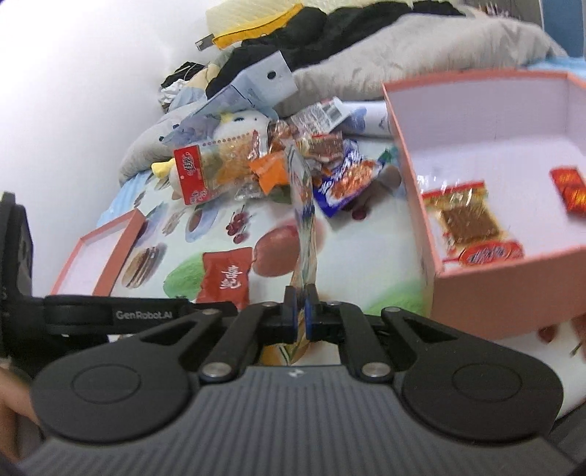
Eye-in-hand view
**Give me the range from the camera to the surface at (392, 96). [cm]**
32.8

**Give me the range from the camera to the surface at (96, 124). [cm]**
113.8

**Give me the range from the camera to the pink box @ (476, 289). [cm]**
12.0

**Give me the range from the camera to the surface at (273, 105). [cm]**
54.6

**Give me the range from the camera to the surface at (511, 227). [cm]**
23.4

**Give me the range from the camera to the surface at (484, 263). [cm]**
21.1

